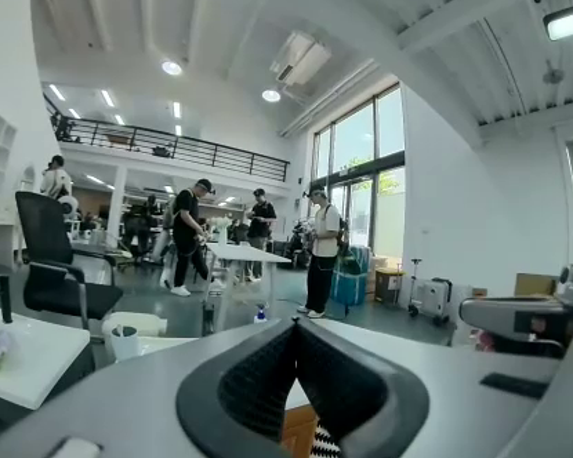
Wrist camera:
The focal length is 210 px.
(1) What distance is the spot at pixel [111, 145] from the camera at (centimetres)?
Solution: 451.9
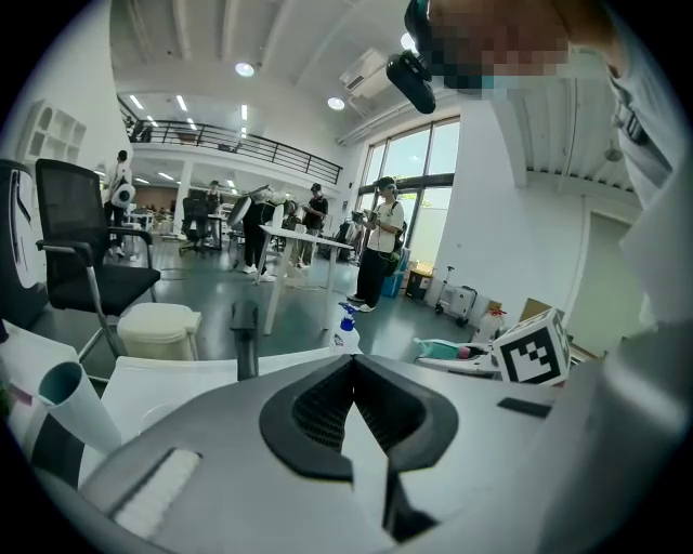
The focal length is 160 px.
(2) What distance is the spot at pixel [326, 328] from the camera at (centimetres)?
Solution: 133.2
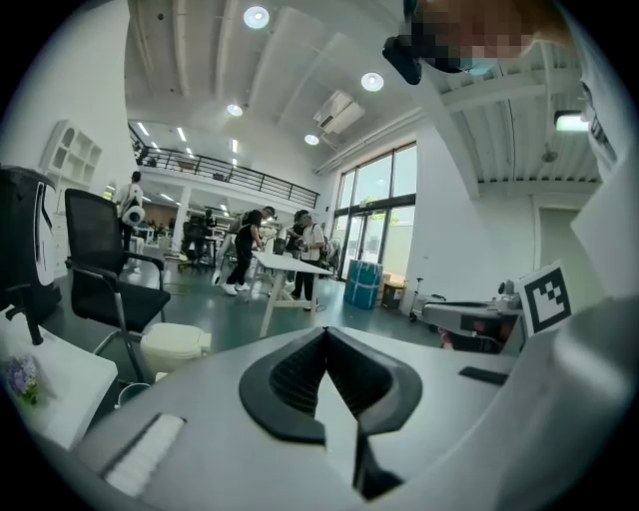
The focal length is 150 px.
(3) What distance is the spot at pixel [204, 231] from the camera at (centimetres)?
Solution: 244.4
